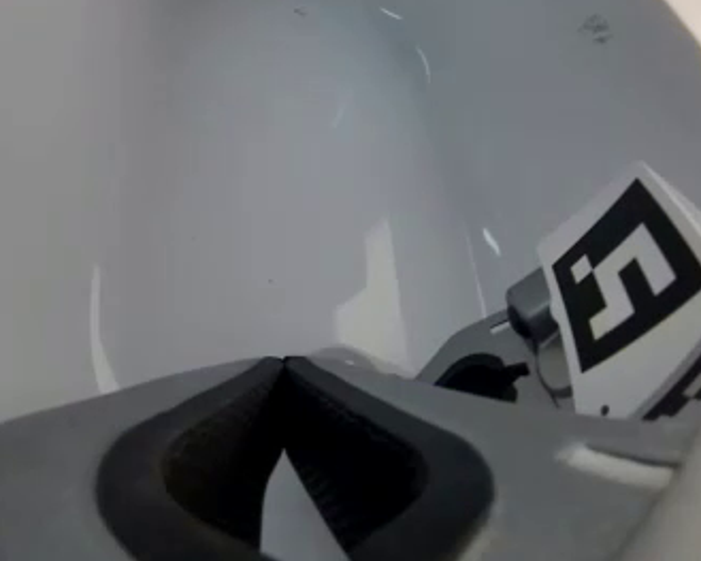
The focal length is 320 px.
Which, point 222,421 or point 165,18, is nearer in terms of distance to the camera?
point 222,421

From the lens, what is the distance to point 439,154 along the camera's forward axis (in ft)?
1.227

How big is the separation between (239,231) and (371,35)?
0.412 meters

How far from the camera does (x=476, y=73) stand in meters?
0.363

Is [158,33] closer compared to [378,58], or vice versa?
[158,33]

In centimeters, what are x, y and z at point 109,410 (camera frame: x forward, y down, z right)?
(6.1, 3.3, -5.3)

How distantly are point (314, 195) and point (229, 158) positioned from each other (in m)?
0.091

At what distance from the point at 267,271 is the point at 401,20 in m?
0.492

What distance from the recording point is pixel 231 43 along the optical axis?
319 mm

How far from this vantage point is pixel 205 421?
0.068m

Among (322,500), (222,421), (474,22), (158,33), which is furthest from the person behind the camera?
(474,22)

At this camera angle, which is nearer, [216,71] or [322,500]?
[322,500]

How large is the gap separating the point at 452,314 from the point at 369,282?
88 millimetres

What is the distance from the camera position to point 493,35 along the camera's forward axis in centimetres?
33.8

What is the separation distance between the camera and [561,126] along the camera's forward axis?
11.75 inches

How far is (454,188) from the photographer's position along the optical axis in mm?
359

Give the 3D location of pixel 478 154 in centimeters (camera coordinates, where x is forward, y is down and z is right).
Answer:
(36.5, -14.4, 15.9)

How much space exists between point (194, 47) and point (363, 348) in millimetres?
391

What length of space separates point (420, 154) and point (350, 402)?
1.133 feet

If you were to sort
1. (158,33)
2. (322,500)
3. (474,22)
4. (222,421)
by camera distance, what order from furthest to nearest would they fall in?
1. (474,22)
2. (158,33)
3. (322,500)
4. (222,421)

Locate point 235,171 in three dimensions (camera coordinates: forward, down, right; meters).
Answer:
(0.275, -0.101, -0.107)

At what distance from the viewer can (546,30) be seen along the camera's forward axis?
29.1cm

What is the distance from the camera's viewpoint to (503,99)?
34.1 cm
